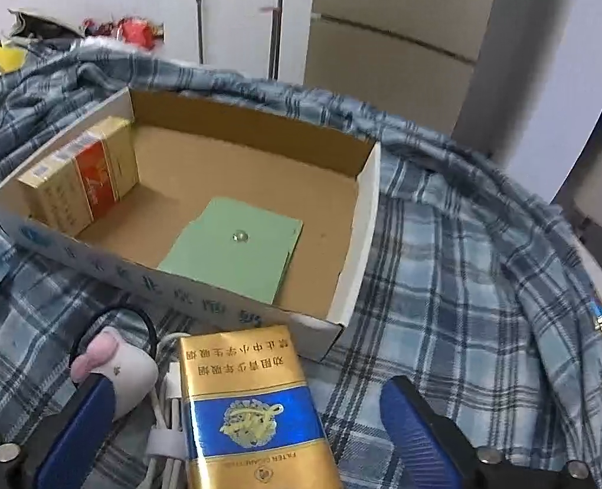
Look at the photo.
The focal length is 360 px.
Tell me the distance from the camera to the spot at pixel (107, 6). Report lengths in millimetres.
2310
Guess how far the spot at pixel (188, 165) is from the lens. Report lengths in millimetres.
288
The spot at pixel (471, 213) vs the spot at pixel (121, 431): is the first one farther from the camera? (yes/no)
Yes.
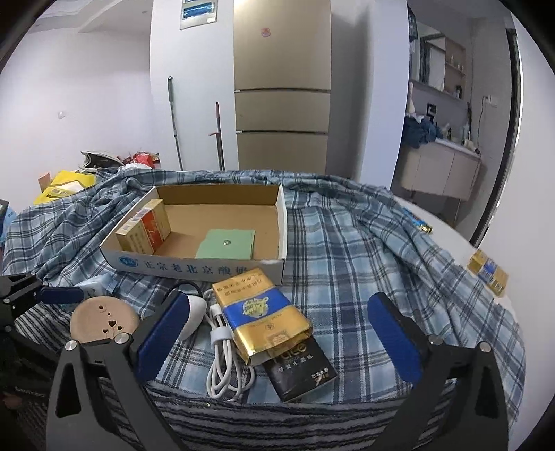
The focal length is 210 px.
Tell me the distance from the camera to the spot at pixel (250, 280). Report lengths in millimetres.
194
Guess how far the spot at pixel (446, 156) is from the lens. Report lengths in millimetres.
1060
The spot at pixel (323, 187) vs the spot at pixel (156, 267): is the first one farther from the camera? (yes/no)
Yes.
